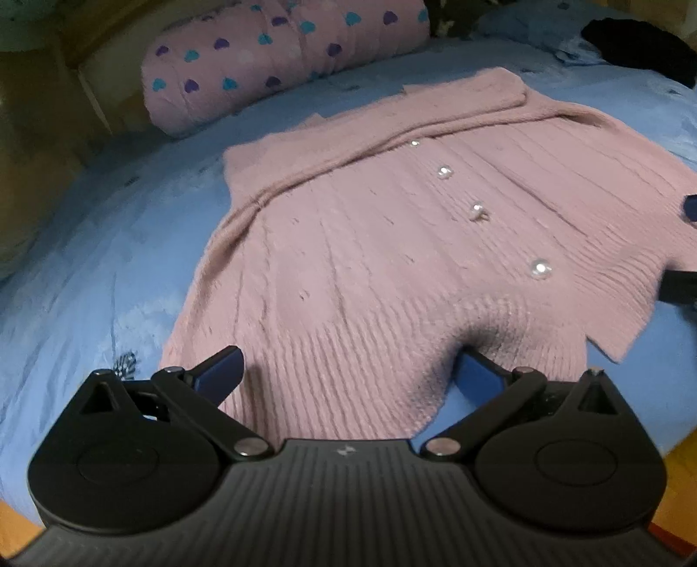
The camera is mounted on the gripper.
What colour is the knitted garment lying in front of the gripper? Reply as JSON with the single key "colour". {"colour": "pink"}
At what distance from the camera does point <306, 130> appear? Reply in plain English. The range from the camera to point <306, 130> is 14.9 inches.
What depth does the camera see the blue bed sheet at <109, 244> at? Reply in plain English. The camera depth at the blue bed sheet at <109, 244> is 16.8 inches.
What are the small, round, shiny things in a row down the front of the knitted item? Pearl-like buttons
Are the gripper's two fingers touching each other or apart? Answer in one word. Apart
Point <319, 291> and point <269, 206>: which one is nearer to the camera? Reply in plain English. Comparing how far point <319, 291> and point <269, 206> are from the camera, the nearer is point <319, 291>.
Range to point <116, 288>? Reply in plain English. From the viewpoint of this photo, point <116, 288> is 12.4 inches away.
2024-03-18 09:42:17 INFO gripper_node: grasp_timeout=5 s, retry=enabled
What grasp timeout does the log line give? The grasp timeout is 5 s.
